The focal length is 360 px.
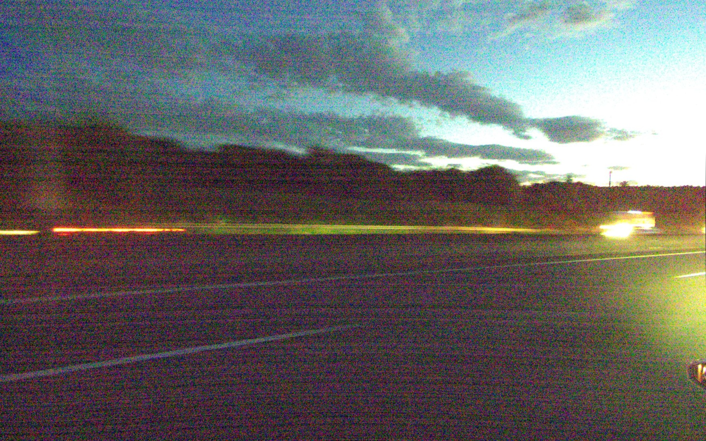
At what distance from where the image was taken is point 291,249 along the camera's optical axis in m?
9.87

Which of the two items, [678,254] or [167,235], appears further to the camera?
[678,254]

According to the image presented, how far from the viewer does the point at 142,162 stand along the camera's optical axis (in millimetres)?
31804

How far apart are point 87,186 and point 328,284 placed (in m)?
29.0

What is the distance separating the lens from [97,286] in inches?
287

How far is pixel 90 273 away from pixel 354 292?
546cm

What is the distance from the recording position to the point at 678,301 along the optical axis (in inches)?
286

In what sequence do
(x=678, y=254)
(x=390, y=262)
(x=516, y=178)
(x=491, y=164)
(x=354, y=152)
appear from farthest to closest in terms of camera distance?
(x=491, y=164) → (x=516, y=178) → (x=354, y=152) → (x=678, y=254) → (x=390, y=262)

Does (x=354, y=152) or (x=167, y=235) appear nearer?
(x=167, y=235)

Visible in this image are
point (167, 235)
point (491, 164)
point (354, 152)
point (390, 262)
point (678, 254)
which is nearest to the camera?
point (167, 235)

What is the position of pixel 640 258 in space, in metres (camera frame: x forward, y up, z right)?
(16.36, -1.51, 12.88)

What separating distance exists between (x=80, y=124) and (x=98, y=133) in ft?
4.37

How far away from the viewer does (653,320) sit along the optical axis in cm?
576

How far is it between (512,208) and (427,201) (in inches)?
607

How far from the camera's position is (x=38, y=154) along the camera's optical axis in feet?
85.7

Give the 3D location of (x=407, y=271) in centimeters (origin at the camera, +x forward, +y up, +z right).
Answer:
(1041, -134, 148)

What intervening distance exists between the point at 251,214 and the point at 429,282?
27.2m

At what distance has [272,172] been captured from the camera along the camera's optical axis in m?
42.8

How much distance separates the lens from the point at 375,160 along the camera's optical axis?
49.7 m

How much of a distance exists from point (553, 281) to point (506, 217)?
4437cm

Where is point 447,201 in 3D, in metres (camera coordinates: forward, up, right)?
(50.14, 2.82, 12.67)

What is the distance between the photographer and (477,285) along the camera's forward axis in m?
8.61

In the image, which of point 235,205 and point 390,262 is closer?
point 390,262
